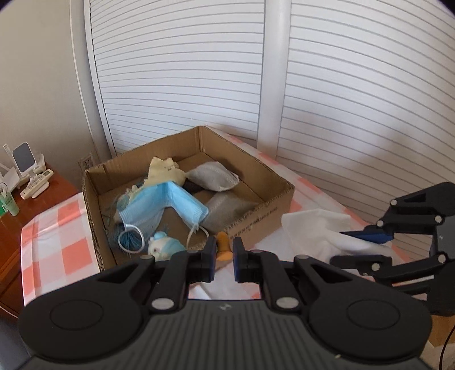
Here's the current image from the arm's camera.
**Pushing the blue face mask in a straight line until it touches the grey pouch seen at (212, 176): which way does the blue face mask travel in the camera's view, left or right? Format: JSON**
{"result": "right"}

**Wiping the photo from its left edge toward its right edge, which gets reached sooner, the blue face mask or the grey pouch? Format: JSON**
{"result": "the blue face mask"}

